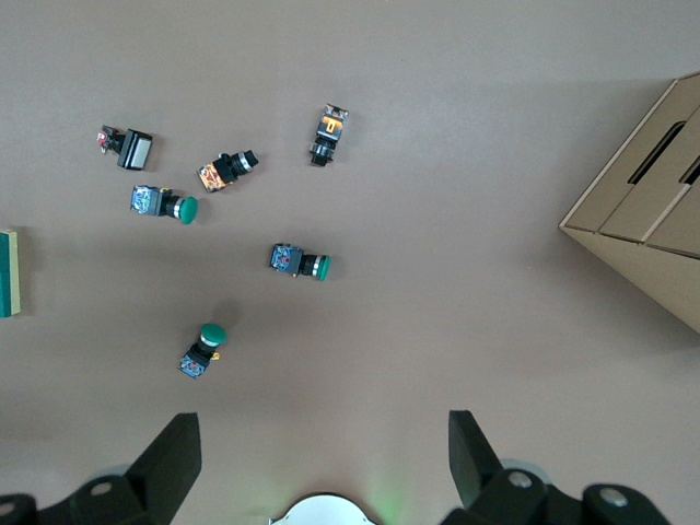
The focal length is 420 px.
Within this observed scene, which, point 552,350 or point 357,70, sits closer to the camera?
point 357,70

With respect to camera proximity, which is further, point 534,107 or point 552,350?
point 552,350

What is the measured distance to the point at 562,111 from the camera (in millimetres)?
567

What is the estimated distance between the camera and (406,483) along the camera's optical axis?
2.242 feet

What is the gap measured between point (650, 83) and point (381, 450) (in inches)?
25.64

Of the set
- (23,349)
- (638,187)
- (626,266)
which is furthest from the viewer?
(23,349)

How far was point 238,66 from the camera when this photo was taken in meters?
0.552

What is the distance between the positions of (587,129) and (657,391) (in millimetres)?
420

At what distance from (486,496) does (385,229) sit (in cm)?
51.0

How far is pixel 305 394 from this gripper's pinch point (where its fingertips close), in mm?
509

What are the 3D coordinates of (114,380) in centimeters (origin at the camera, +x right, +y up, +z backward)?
(-36.4, -17.7, -64.2)

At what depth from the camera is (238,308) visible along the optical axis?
0.620 meters

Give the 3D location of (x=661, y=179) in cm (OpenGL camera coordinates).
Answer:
(34.0, 9.3, -46.2)

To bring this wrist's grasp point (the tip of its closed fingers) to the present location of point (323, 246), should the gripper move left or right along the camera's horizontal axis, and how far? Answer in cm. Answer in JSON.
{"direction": "left", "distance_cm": 3.1}

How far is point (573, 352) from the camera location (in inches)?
25.17

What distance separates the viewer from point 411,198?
590 millimetres

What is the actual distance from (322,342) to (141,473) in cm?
52.2

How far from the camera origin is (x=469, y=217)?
59.6 cm

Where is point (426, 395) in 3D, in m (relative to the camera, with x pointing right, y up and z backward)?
(0.113, -0.202, -0.651)

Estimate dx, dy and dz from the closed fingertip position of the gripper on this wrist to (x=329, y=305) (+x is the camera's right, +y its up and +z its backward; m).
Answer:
(-0.023, -0.001, -0.457)

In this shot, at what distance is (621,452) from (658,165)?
18.35 inches

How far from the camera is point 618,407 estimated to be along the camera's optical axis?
658 millimetres

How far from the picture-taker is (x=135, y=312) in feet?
2.034

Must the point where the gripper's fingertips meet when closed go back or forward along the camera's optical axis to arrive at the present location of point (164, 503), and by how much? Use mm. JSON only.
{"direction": "back", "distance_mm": 42}

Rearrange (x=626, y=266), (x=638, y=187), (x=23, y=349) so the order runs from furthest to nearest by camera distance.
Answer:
(x=23, y=349)
(x=626, y=266)
(x=638, y=187)

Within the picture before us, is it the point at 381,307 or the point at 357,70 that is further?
the point at 381,307

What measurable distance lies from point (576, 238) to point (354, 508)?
53.7 centimetres
